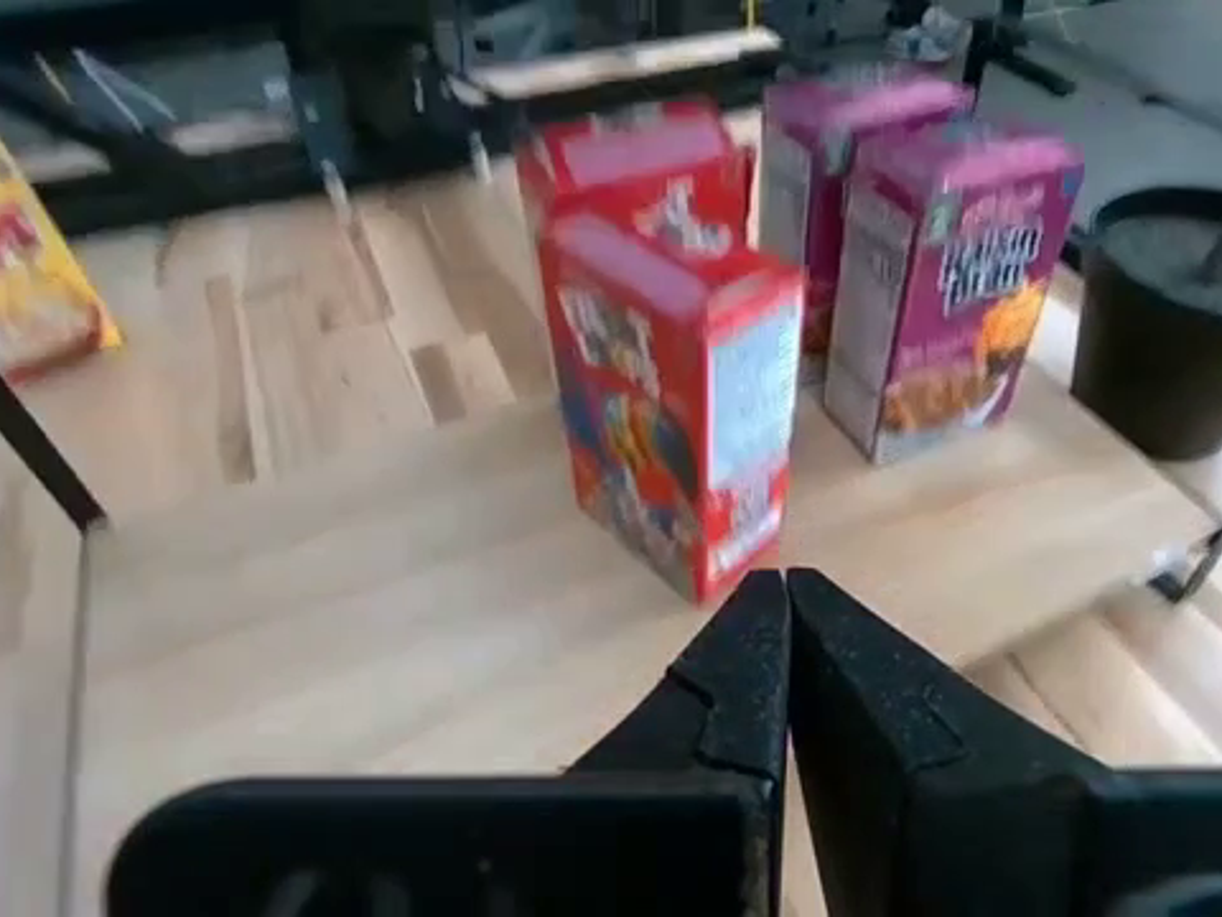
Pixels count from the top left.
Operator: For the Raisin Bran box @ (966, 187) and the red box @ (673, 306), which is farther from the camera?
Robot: The more distant is the Raisin Bran box.
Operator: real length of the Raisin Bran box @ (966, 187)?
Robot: It comes to about 12.6 cm.
